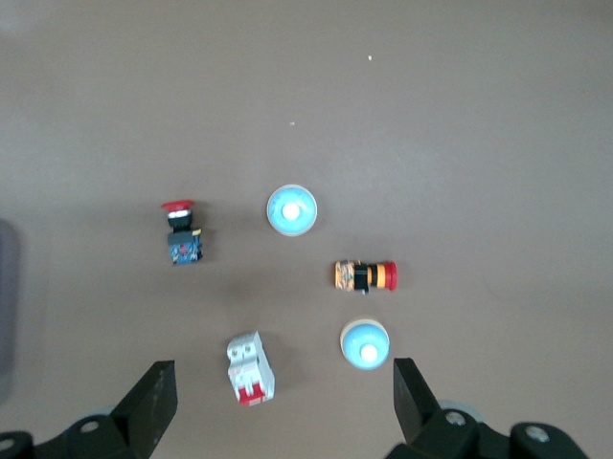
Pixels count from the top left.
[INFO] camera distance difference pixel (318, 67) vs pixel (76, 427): 36.5 centimetres
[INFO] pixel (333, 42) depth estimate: 46.5 centimetres
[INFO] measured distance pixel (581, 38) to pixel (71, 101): 65.4 centimetres
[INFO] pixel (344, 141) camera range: 47.7 centimetres
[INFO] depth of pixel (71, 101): 46.9 centimetres
